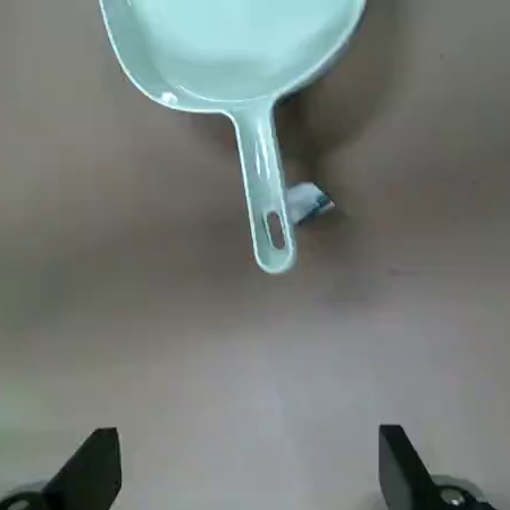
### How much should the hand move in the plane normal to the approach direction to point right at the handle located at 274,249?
right: 0.005m, then up: 0.053m

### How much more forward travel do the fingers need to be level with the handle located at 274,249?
0.184m

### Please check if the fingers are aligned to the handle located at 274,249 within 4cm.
no

